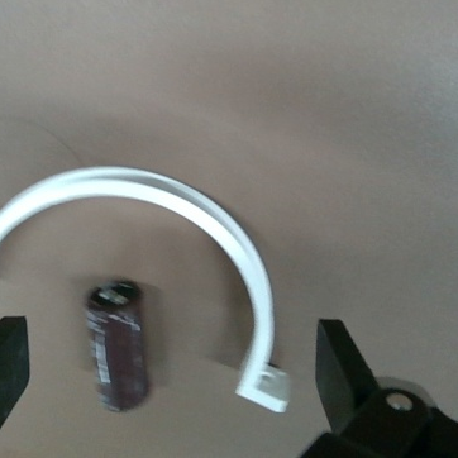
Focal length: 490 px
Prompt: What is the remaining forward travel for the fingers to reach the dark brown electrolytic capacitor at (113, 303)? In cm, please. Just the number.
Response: 8.3

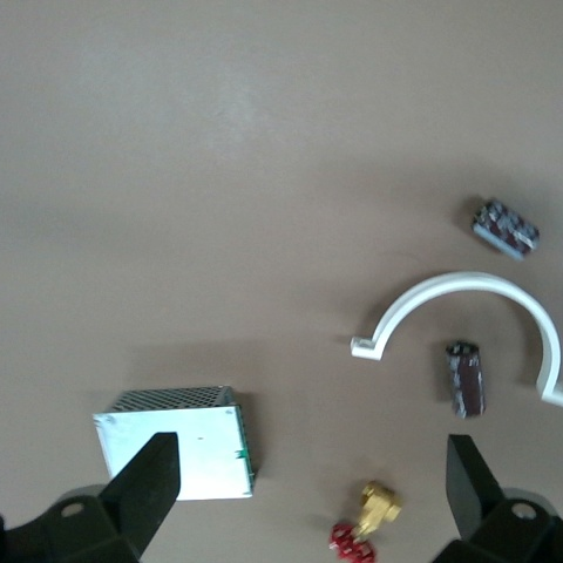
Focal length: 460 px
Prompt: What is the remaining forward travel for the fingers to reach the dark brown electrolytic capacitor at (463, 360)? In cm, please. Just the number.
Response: 22.5

